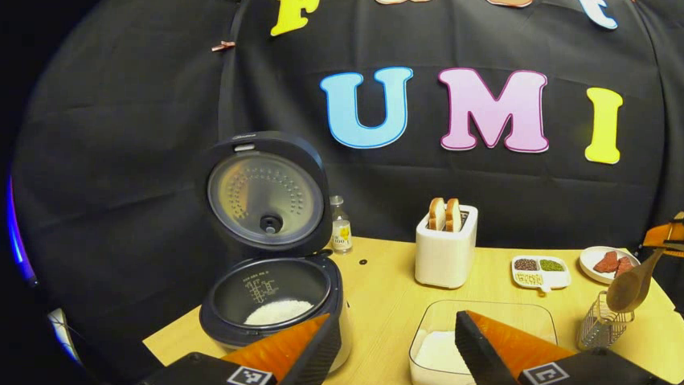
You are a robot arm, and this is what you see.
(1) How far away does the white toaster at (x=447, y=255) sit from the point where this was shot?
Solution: 0.497 meters
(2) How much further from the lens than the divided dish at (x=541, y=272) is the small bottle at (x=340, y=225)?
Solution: 0.308 meters
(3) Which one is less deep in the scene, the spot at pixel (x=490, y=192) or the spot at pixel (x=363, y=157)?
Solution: the spot at pixel (x=490, y=192)
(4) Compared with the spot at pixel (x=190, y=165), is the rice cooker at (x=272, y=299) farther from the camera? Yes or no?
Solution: no
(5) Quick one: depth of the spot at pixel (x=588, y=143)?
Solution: 0.497 meters
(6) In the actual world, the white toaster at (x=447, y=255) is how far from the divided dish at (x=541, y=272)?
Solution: 0.276 meters
